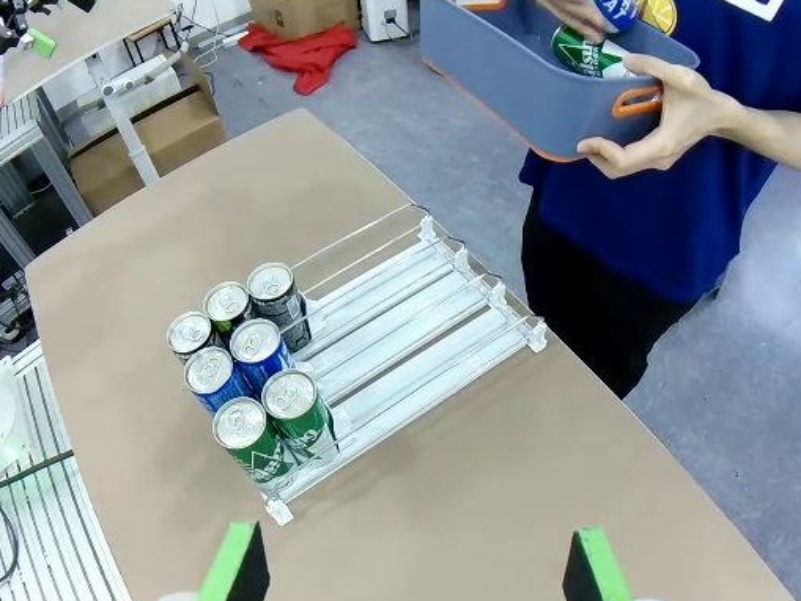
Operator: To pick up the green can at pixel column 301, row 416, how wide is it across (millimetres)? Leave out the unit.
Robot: 49
